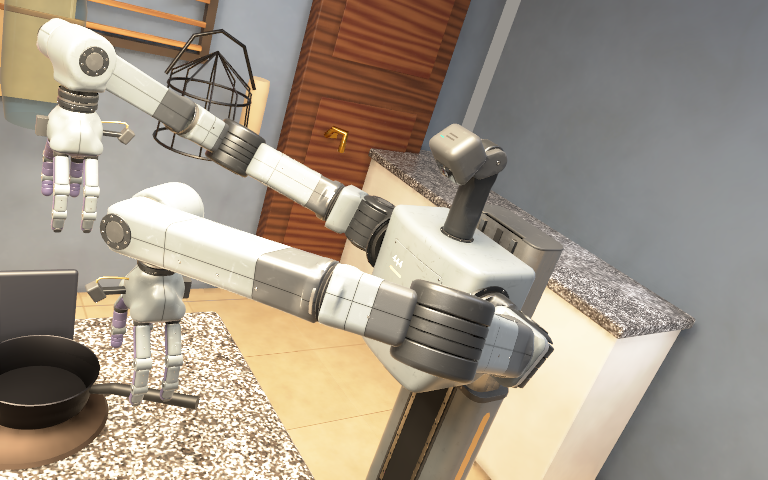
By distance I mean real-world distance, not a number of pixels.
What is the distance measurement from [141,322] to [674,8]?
257.2 centimetres

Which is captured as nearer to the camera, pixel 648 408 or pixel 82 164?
pixel 82 164

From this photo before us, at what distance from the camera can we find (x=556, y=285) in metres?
2.296

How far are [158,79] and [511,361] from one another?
231.6 centimetres

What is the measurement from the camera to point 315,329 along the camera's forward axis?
3252mm

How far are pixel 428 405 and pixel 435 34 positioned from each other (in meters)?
2.320

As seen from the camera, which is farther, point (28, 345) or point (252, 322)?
point (252, 322)

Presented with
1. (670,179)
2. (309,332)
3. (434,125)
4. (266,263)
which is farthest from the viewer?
(434,125)

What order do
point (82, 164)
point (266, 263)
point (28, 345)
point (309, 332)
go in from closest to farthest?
point (266, 263) < point (28, 345) < point (82, 164) < point (309, 332)

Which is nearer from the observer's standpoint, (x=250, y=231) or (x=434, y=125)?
(x=250, y=231)

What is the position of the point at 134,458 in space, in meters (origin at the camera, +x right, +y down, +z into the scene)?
(-0.399, 0.349, 0.953)

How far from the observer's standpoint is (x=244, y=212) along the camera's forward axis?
319.2 centimetres

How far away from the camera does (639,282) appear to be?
8.697ft

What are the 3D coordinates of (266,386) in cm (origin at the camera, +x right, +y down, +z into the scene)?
(-53.3, 66.4, 270.3)

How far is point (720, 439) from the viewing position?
7.767ft

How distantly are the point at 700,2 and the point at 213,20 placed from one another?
2.049m

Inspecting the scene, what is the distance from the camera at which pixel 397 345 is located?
0.680m

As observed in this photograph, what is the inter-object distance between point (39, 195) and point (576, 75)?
8.358 ft

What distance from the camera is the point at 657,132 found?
259.6cm

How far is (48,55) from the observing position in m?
0.945

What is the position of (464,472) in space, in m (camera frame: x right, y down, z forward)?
(0.189, 0.546, 1.400)

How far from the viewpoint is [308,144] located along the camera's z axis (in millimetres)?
3096

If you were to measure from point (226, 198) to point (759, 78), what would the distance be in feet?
7.970
